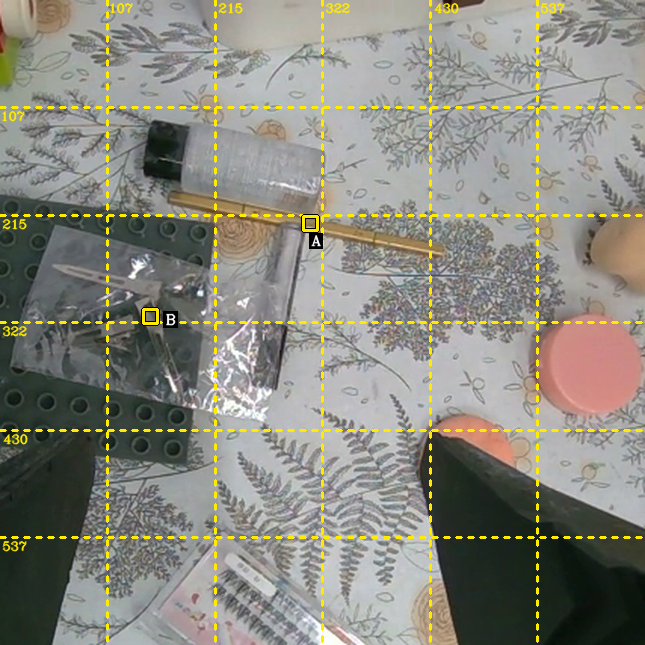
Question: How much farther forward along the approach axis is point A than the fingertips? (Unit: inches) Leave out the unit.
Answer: 8.2

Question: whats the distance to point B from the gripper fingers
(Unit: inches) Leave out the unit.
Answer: 7.3

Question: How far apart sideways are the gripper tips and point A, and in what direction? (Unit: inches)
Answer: right: 1.1

